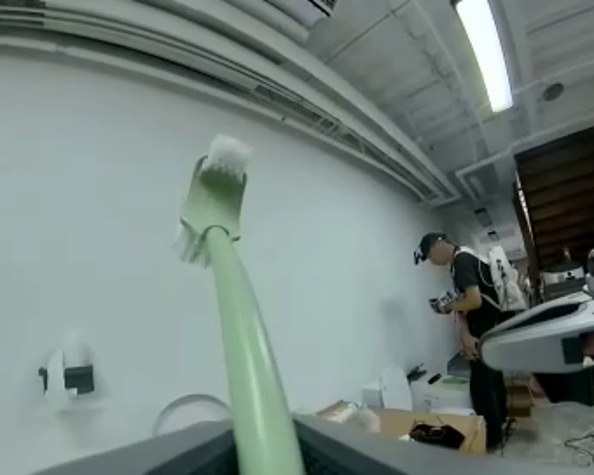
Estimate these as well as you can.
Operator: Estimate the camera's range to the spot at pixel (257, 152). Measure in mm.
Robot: The spot at pixel (257, 152) sits about 1758 mm away.
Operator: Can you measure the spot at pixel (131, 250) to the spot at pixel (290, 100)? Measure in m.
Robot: Looks like 1.583 m.
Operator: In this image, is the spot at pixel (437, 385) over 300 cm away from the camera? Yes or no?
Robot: No
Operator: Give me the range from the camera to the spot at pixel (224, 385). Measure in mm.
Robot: Maybe 1034 mm.
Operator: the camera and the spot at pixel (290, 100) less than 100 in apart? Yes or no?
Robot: Yes
